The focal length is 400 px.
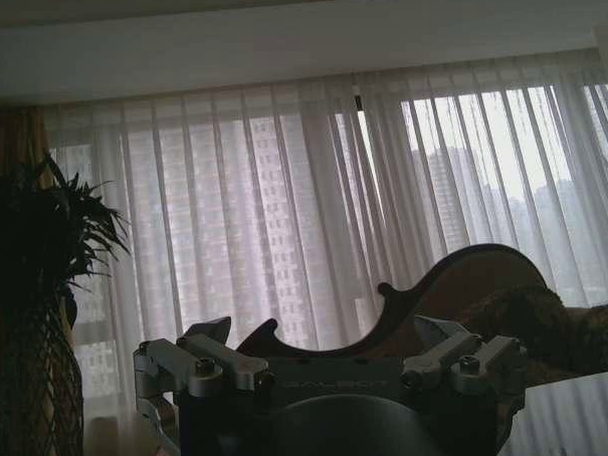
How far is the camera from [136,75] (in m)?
2.093

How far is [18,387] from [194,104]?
177.0 centimetres

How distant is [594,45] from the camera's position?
2582mm

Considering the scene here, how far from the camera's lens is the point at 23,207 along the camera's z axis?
1.437m

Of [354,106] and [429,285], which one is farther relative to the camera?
[354,106]

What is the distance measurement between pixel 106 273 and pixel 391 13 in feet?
6.816

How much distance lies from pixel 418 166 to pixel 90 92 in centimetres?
202.8

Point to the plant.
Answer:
[36,287]

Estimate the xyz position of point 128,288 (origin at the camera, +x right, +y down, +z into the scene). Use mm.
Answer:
(-1029, 354, 2291)

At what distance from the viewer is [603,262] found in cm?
258.4

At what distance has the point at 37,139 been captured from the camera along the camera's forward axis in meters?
2.245

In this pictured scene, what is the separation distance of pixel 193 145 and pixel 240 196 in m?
0.440

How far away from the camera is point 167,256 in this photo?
91.70 inches

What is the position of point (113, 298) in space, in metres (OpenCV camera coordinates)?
(-1.113, 0.411, 2.279)

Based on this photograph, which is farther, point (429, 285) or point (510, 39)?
point (510, 39)

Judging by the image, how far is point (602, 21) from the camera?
7.335 feet

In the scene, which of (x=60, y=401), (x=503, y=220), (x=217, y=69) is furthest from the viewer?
(x=503, y=220)

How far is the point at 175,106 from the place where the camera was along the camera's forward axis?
248.4 cm
